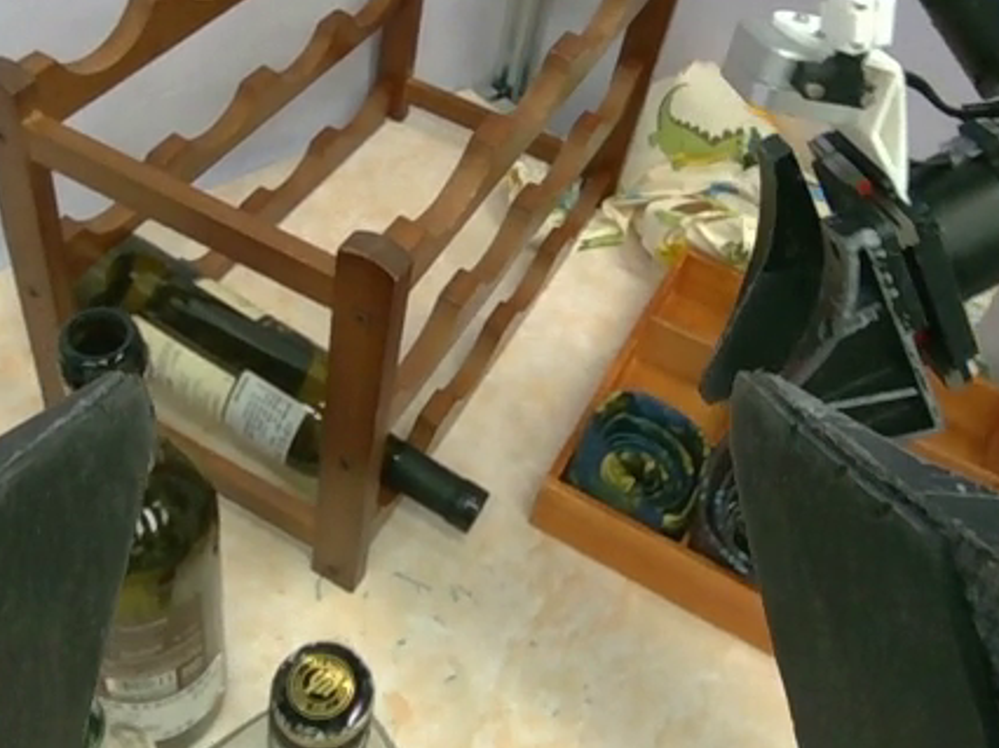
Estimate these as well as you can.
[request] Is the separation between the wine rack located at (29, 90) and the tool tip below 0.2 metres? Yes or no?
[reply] no
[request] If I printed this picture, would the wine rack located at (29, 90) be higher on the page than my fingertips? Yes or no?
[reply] yes
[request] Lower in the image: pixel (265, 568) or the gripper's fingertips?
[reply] pixel (265, 568)
